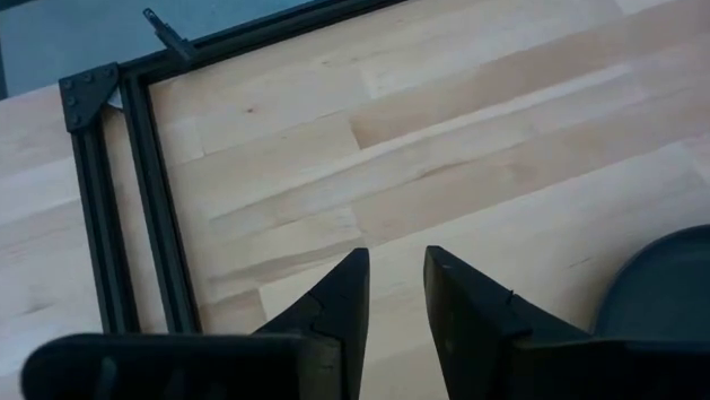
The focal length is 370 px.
In this picture, how far from the camera is the spot at pixel (666, 168)? Answer in metres. Round it.
Approximately 0.35 m
Give me the range from the camera to the spot at pixel (219, 140). Answer in metres. Round it.
Approximately 0.37 m
Estimate how far from the lens the spot at pixel (414, 285) is. Answer in metres. Round it.
Approximately 0.33 m
How far apart are the spot at pixel (421, 209) and the spot at pixel (8, 211) in real space, point to point? Answer in metres. Round it.
Approximately 0.41 m
